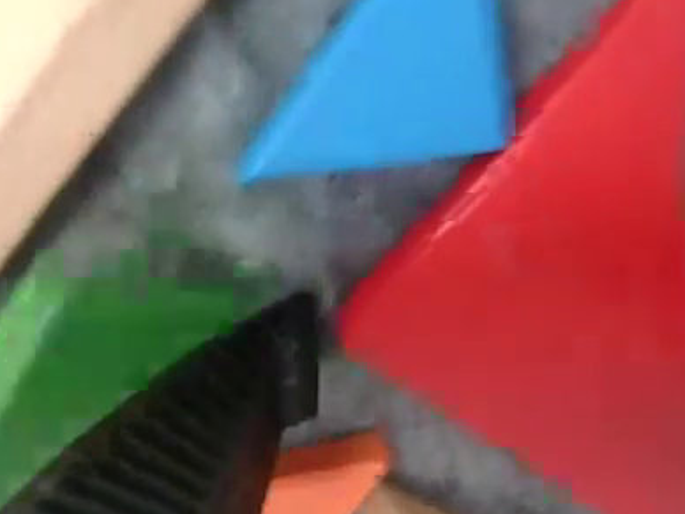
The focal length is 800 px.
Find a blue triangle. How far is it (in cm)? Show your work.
Pixel: (406, 78)
Edges: (348, 10), (513, 130)
Size in pixels = √((513 − 348)² + (130 − 10)²) = 204 px
True size ≈ 2.5 cm
Depth = focal length × true size / size in pixels = 800 × 2.5 / 204 = 9.8 cm
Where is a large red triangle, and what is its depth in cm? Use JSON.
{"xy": [576, 279], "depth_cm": 10.9}
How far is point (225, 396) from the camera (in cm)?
10.0
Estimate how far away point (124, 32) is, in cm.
9.1
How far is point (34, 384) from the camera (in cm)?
11.1
